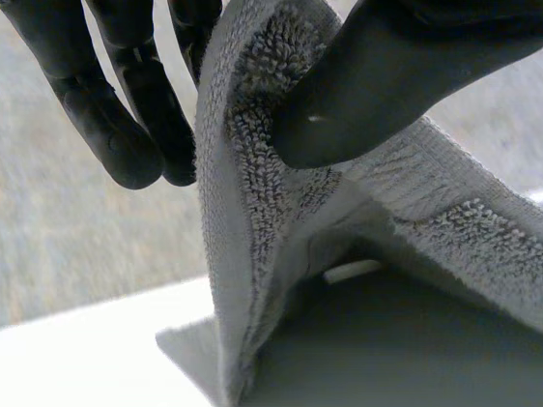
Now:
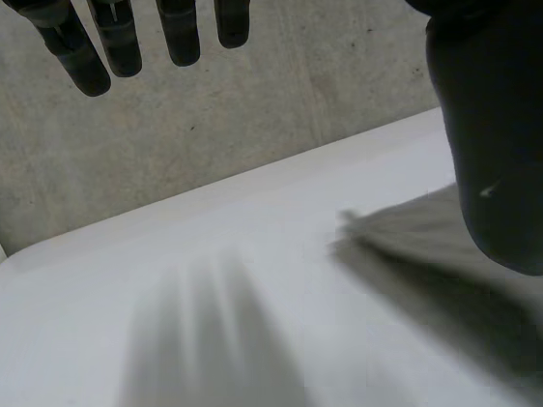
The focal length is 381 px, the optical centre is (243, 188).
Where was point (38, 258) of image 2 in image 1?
out of view
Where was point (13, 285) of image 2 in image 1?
out of view
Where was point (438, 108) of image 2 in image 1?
hidden
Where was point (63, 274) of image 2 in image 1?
out of view
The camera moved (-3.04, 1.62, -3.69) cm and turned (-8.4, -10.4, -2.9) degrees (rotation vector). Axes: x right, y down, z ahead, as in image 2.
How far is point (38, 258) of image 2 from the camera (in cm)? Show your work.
Same point in image 1: out of view, so can't triangulate
Depth ~ 54.6 cm
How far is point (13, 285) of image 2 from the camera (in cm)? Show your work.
Same point in image 1: out of view, so can't triangulate
Depth ~ 46.4 cm
